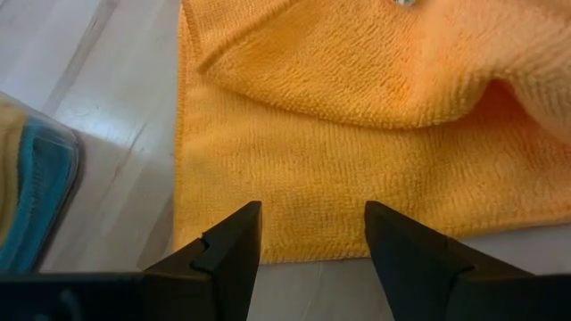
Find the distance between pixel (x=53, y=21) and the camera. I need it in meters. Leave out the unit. 0.173
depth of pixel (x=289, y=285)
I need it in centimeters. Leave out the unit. 10.4
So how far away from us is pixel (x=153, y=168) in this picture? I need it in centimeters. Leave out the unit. 13.0
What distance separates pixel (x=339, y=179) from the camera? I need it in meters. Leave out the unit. 0.110
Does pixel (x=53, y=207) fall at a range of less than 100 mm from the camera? no
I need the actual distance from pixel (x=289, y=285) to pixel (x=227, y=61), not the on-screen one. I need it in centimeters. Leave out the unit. 9.8
